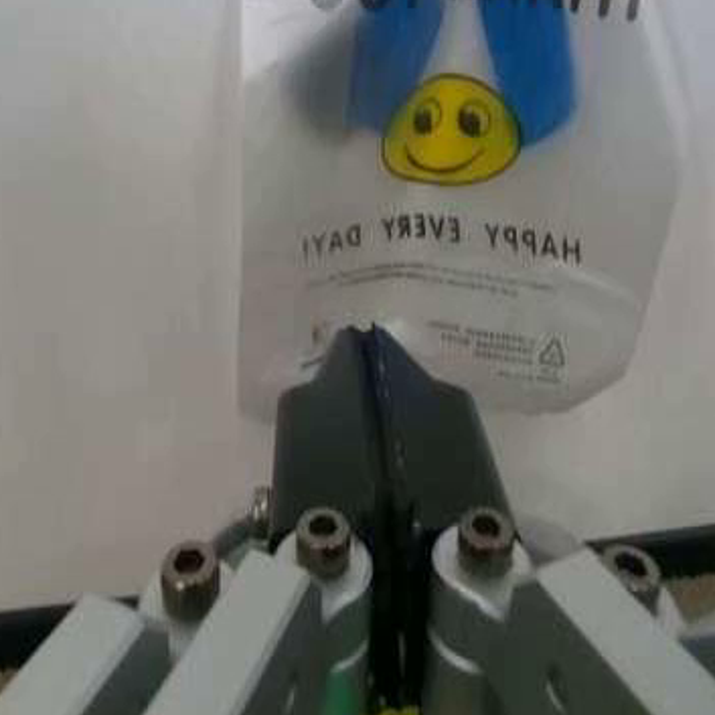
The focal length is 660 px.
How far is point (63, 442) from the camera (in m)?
0.523
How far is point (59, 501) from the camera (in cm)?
54.3
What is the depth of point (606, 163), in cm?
45.2
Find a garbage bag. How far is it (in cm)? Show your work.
Position in the image: (452, 140)
Edge pixels: (242, 146), (686, 143)
Size in the image = sqrt((686 - 242)^2 + (146 - 143)^2) = 444 px
Actual size ≈ 29.1 cm
Depth = focal length * actual size / size in the image = 660 * 29.1 / 444 = 43.3 cm
